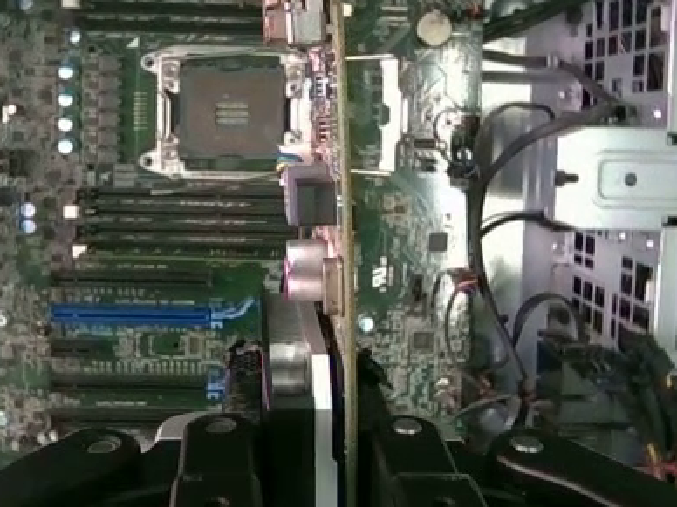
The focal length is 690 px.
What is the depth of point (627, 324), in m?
0.351
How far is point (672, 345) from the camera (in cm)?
32.5
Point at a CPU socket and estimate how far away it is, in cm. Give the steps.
Position in the image: (232, 103)
Edge pixels: (224, 178), (226, 46)
Size in pixels = √((226 − 224)² + (178 − 46)²) = 132 px
Actual size ≈ 7.4 cm
Distance from the camera = focal length × actual size / size in pixels = 690 × 7.4 / 132 = 38.7 cm
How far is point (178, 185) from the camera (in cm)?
39.0
